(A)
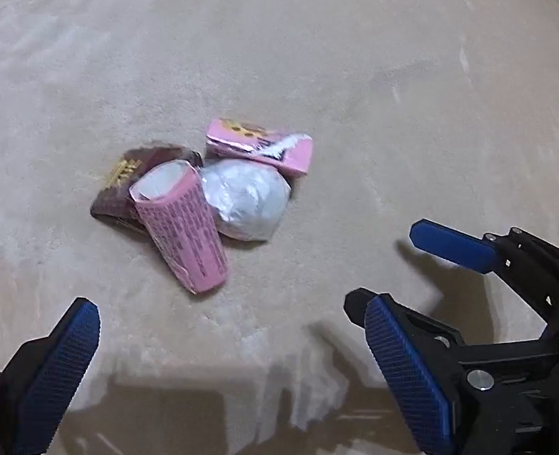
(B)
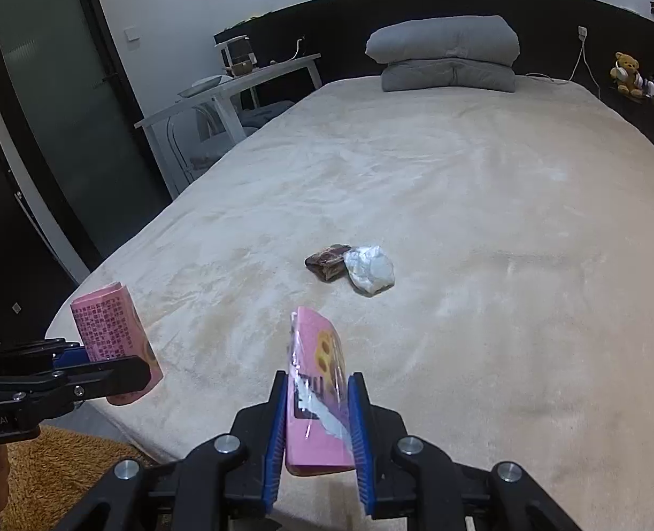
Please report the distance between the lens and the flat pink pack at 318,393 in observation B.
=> 0.104 meters.
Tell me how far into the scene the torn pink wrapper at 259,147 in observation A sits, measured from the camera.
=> Roughly 0.213 meters.
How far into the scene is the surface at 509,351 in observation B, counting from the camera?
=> About 0.266 meters.
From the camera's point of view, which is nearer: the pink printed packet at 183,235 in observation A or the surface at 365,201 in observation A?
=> The pink printed packet at 183,235 in observation A is closest.
